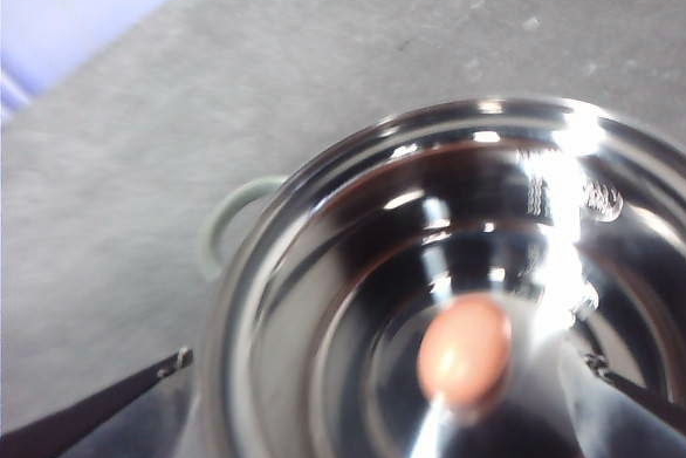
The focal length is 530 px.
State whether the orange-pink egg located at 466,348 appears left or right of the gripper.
right
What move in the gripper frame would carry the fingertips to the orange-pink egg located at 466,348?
right: 40 mm, down: 59 mm and forward: 108 mm
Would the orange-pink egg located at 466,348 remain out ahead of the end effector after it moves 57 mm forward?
yep
